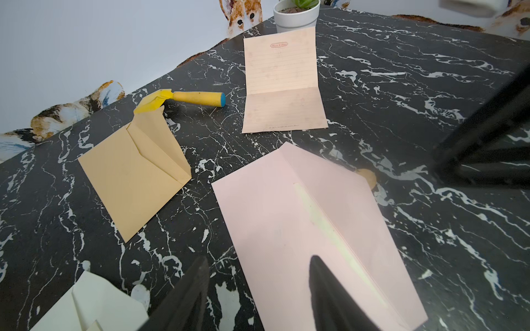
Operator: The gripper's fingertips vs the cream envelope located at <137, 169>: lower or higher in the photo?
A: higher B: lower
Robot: B
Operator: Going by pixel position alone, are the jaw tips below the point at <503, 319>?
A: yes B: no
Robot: B
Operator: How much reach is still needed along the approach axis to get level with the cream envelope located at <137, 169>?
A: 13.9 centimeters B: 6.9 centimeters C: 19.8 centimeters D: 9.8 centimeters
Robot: C
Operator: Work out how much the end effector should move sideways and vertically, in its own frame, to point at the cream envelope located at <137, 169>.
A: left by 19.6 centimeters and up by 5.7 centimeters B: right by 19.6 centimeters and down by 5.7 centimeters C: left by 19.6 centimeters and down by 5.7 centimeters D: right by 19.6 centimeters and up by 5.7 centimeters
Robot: C
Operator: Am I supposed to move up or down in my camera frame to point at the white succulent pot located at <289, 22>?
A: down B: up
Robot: B
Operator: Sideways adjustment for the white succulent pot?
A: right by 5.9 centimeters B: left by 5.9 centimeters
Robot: A
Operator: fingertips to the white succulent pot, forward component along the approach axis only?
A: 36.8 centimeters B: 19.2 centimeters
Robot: A
